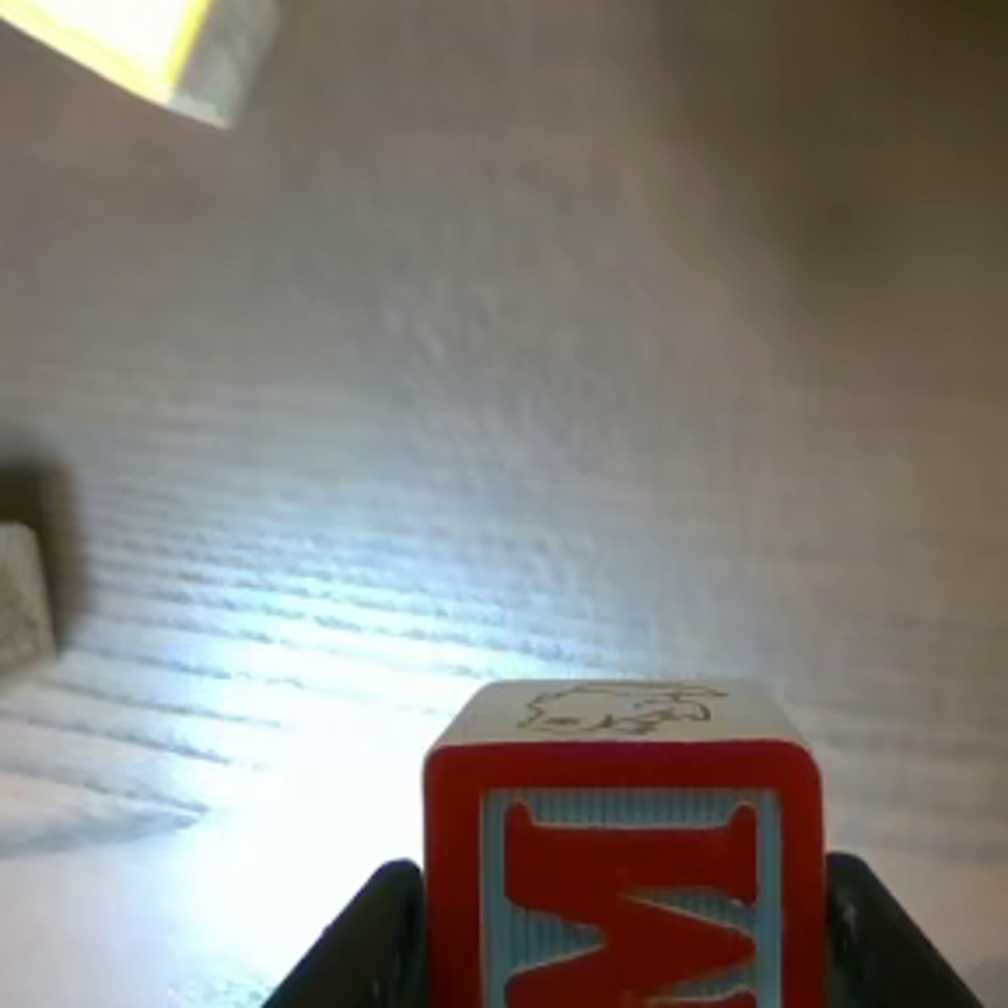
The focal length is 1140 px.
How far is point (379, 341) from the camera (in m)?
0.21
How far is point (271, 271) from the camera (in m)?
0.21
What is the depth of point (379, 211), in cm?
20.5
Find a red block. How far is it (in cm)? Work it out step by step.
Position in the image: (628, 831)
Opposite edges: (432, 904), (824, 904)
Apparent size = 824 − 432 = 392 px
Physical size ≈ 2.9 cm
Depth = focal length × physical size ÷ apparent size = 1140 × 2.9 ÷ 392 = 8.4 cm
